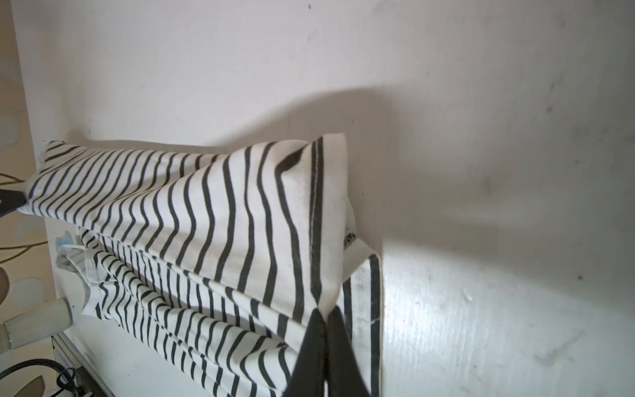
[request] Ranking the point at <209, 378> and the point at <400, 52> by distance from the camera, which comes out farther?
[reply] The point at <209, 378>
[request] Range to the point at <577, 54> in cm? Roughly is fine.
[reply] 8 centimeters
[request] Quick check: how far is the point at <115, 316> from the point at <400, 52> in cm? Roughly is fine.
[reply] 44 centimeters
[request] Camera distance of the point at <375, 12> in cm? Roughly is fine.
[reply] 12 centimeters
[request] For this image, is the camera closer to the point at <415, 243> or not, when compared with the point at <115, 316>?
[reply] Yes
